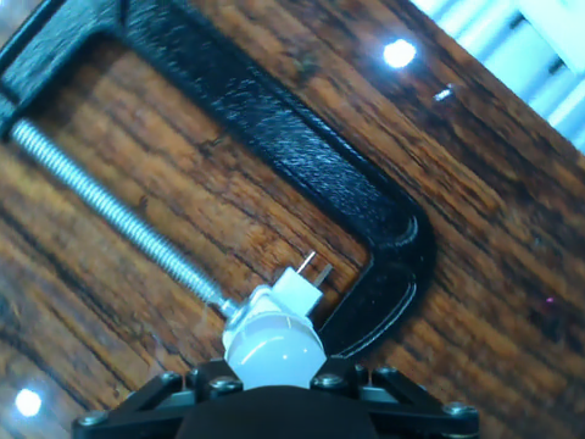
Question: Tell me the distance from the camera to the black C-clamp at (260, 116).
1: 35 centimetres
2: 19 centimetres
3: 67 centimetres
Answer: 1

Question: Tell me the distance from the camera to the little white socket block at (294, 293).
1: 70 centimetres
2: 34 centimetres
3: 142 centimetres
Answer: 2

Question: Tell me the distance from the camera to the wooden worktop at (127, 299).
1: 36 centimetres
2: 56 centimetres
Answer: 1

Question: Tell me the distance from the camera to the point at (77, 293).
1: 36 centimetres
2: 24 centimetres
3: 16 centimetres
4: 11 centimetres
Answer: 1

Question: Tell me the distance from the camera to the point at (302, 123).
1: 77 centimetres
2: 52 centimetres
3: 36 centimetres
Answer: 3

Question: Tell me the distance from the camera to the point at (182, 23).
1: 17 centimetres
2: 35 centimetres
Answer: 2

